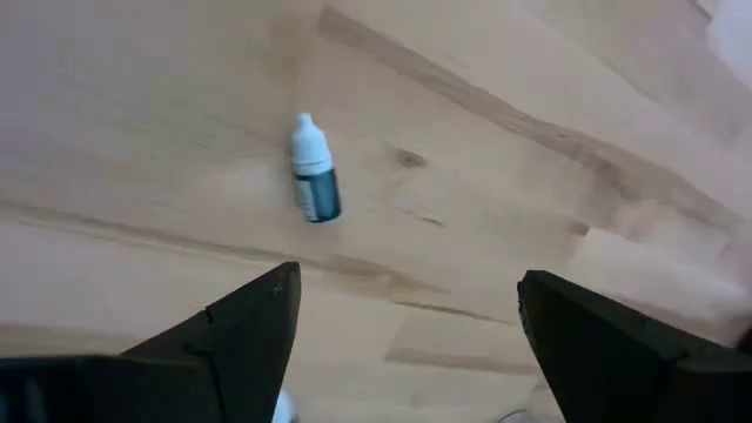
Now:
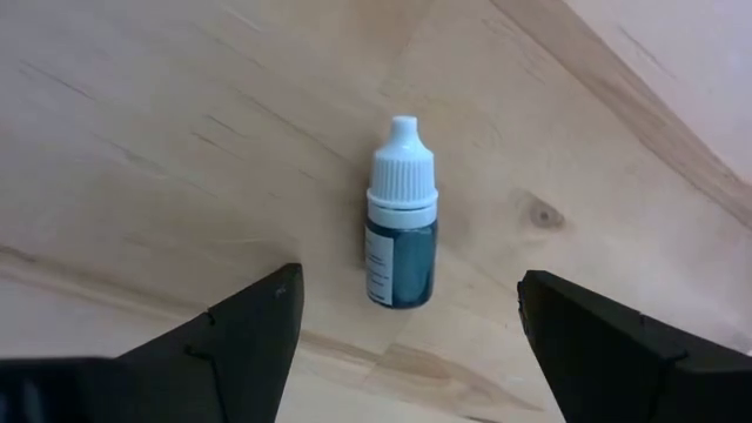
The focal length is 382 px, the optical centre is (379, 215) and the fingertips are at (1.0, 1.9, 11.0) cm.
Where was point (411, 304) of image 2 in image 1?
[329, 218]
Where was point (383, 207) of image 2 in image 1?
[300, 164]
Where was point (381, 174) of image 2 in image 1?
[296, 146]
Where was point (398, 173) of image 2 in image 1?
[306, 145]
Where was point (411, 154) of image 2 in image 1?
[311, 134]
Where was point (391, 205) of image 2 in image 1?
[304, 162]
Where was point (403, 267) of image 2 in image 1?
[320, 197]
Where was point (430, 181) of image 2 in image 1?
[325, 147]
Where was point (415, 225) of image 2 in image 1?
[320, 171]
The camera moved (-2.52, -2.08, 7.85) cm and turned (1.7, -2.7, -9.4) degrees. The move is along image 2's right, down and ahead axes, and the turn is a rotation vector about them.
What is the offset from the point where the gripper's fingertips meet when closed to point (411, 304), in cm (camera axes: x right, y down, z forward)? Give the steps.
In image 1: (329, 218)
Lens distortion: small
With the camera's turn undone = (329, 218) rotated by (-1.7, 2.7, 9.4) degrees = (346, 223)
Disparity in y = 223 - 304 = -81 px
Pixels from centre = 223 - 215 = 8 px
Depth = (focal length * move down - pixels from centre * move ahead) / disparity = (382 * (-2.08) - 8 * 7.85) / (-81) = (-794.56 - 62.8) / (-81) = -857.36 / (-81) = 10.6 cm
Right of the camera = (x - centre x) * depth / focal length = (411 - 379) * 10.6 / 382 = 0.9 cm
Down from the camera = (y - centre y) * depth / focal length = (304 - 215) * 10.6 / 382 = 2.5 cm
Offset = (right, down, depth) - fingertips = (0.9, 2.5, 10.6) - (1.0, 1.9, 11.0) = (-0.1, 0.6, -0.4) cm
Between the fingers? yes
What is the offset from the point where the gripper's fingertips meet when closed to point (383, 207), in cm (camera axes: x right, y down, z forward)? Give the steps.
In image 1: (300, 164)
Lens distortion: small
With the camera's turn undone = (300, 164) rotated by (-1.7, 2.7, 9.4) degrees = (327, 165)
Disparity in x = 327 - 383 = -56 px
Pixels from centre = 327 - 379 = -52 px
Depth = (focal length * move right - pixels from centre * move ahead) / disparity = (382 * (-2.52) - (-52) * 7.85) / (-56) = (-962.64 - (-408.2)) / (-56) = -554.44 / (-56) = 9.9 cm
Right of the camera = (x - centre x) * depth / focal length = (383 - 379) * 9.9 / 382 = 0.1 cm
Down from the camera = (y - centre y) * depth / focal length = (207 - 215) * 9.9 / 382 = -0.2 cm
Offset = (right, down, depth) - fingertips = (0.1, -0.2, 9.9) - (1.0, 1.9, 11.0) = (-0.9, -2.1, -1.1) cm
Between the fingers? no
